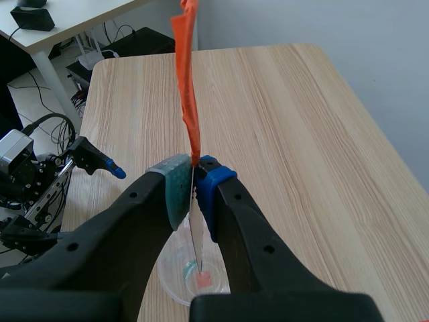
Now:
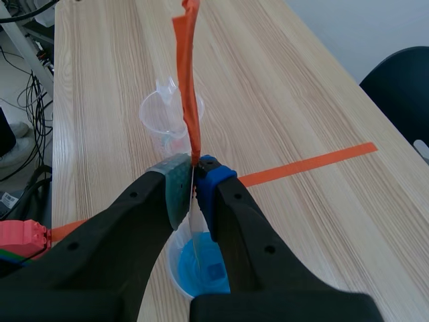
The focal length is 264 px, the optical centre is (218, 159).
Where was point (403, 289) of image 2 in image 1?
out of view
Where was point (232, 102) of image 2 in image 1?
[276, 216]
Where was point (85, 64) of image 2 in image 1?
[111, 139]
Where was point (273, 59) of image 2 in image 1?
[329, 157]
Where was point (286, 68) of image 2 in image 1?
[345, 171]
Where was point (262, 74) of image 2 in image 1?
[315, 178]
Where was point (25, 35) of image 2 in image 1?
[67, 76]
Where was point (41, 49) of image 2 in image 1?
[80, 90]
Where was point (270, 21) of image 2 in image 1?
[326, 103]
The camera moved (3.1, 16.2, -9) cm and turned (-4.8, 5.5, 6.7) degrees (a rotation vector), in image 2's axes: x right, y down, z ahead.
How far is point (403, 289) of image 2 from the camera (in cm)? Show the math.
In image 1: out of view, so can't triangulate
Depth by eye ≈ 33.6 cm
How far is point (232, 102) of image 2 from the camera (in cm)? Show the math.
In image 1: (276, 216)
Lens distortion: small
Without the rotation = (276, 216) rotated by (4.8, -5.5, -6.7) degrees = (254, 187)
Parallax in y = 187 − 102 = 85 px
Pixels from centre = 187 − 159 = 28 px
Depth = (focal length × move down − pixels from centre × move ahead) ÷ parallax = (264 × 16.2 − 28 × (-9)) ÷ 85 = (4276.8 − (-252)) ÷ 85 = 4528.8 ÷ 85 = 53.3 cm
